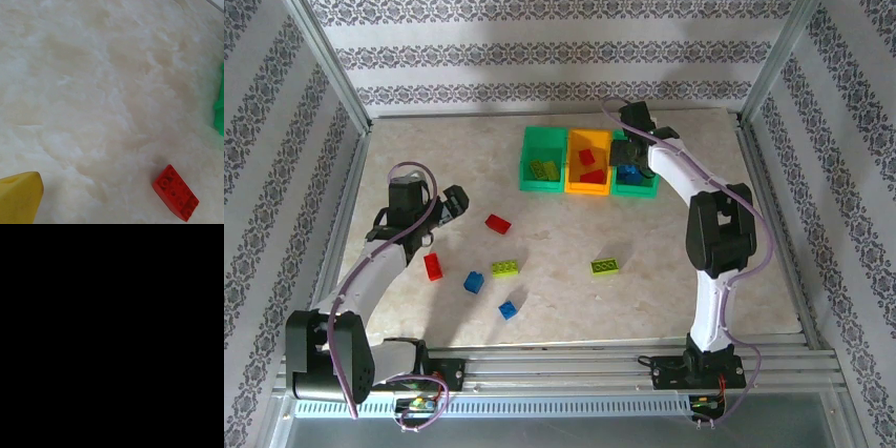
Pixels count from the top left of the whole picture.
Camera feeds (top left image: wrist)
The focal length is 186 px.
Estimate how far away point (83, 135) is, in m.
0.213
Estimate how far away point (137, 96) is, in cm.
25.8
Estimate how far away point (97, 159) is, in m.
0.213
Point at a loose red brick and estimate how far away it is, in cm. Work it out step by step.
Position in the image: (175, 192)
Endpoints: (160, 174), (191, 214)
Apparent size = √((191 − 160)² + (214 − 174)²) = 51 px
True size ≈ 6.2 cm
Distance = focal length × true size ÷ apparent size = 186 × 6.2 ÷ 51 = 22.6 cm
